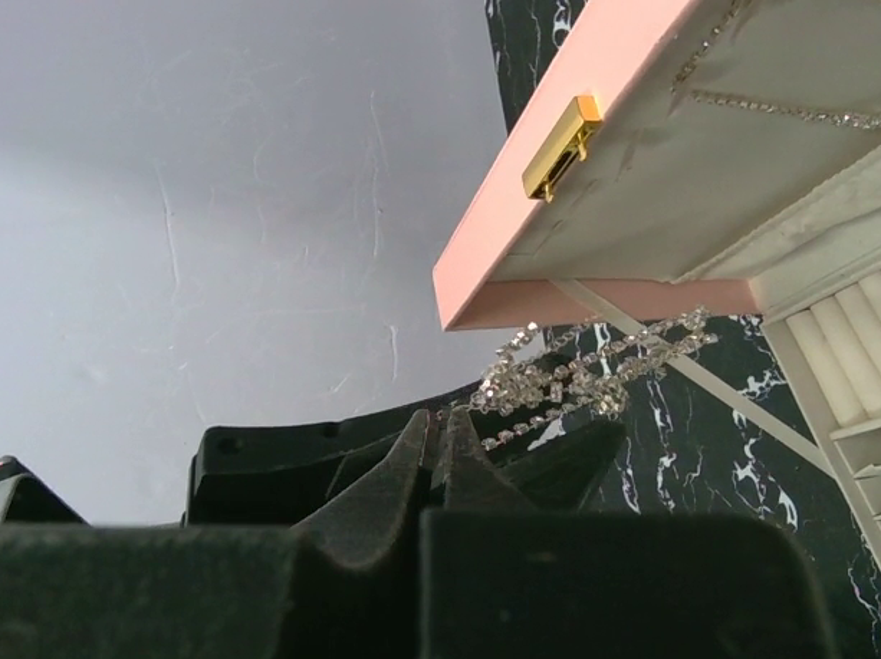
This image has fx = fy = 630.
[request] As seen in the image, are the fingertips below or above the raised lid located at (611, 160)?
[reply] The fingertips appear below the raised lid located at (611, 160) in the image.
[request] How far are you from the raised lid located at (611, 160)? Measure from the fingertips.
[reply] The raised lid located at (611, 160) is 100mm away.
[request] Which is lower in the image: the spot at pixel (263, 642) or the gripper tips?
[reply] In the image, the spot at pixel (263, 642) appears lower than the gripper tips.
